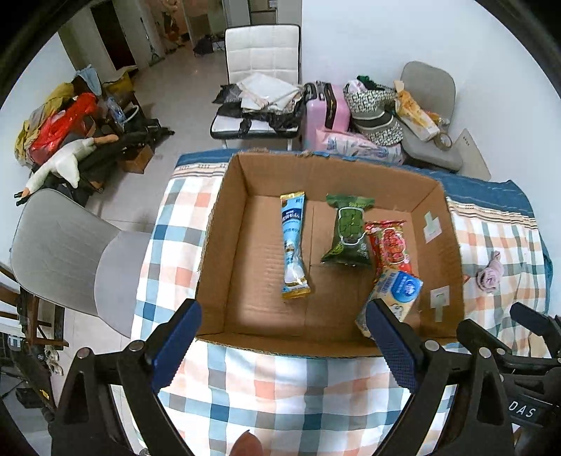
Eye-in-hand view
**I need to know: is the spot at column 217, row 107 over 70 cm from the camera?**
Yes.

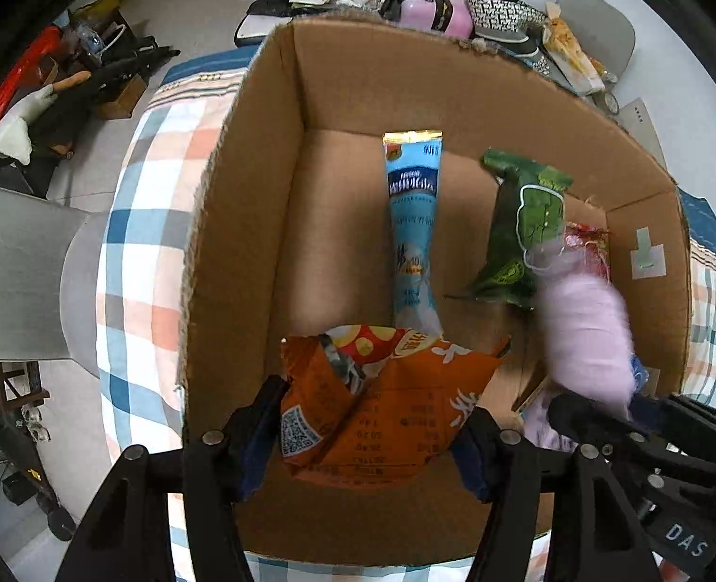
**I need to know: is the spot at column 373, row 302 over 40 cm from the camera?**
No.

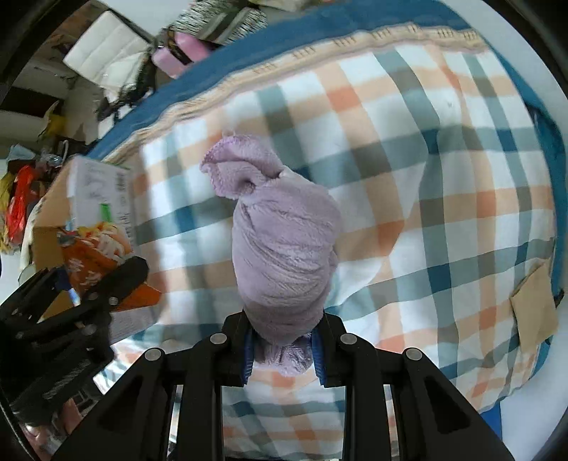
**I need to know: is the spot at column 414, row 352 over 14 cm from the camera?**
No.

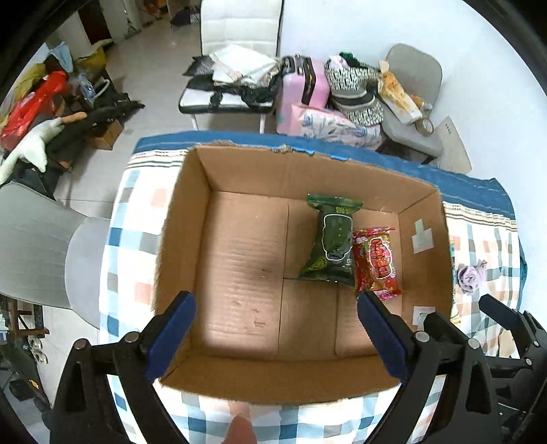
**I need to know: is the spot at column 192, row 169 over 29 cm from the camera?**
No.

